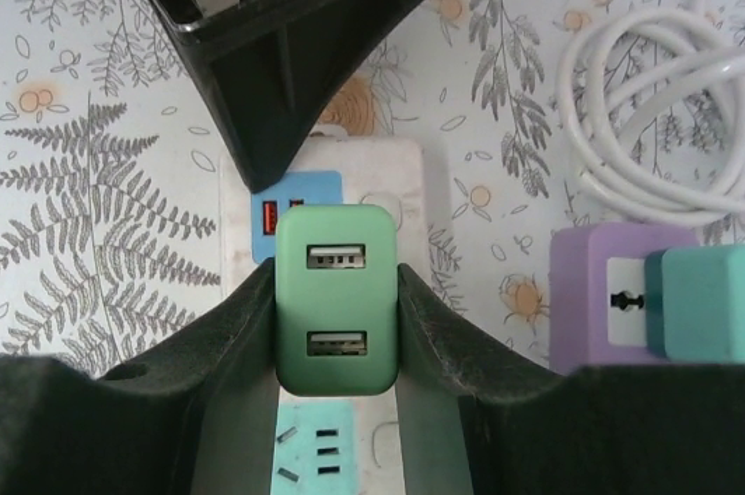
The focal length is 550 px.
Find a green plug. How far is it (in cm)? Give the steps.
Location: (338, 298)
Opposite edges: (336, 204), (336, 396)
Span in the image = 396 - 204 = 192 px
Real span: about 4.1 cm
Distance from the camera = focal length * real span / span in the image = 550 * 4.1 / 192 = 11.7 cm
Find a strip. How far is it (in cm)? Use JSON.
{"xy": [415, 171], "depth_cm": 21.2}
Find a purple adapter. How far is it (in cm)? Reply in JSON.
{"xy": [601, 312], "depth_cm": 21.1}
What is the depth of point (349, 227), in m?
0.118
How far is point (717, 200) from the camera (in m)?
0.225
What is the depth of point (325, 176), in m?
0.208
